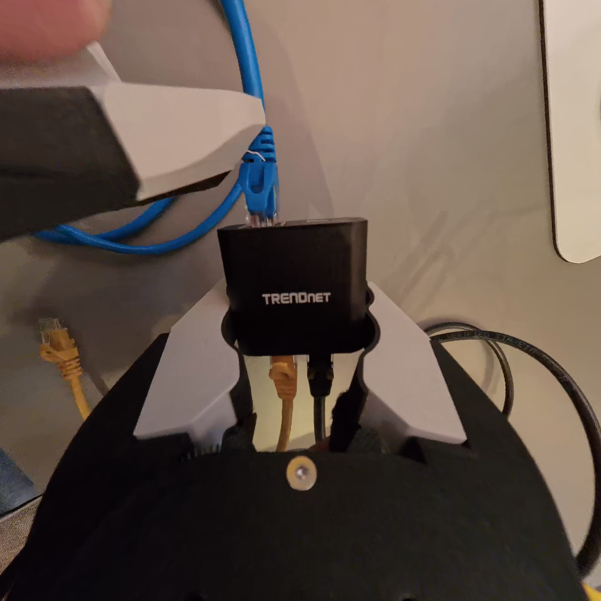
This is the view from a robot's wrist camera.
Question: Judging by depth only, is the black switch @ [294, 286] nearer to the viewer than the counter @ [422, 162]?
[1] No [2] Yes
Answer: [2]

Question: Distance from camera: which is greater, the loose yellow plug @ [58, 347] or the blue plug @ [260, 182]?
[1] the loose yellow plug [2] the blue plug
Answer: [1]

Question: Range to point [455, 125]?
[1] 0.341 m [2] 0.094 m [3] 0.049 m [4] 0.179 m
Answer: [4]

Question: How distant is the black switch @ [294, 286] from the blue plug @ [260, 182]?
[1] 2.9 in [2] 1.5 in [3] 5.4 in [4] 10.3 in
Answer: [2]

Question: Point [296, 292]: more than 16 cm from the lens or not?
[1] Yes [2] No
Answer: [2]

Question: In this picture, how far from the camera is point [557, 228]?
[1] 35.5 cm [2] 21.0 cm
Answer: [2]

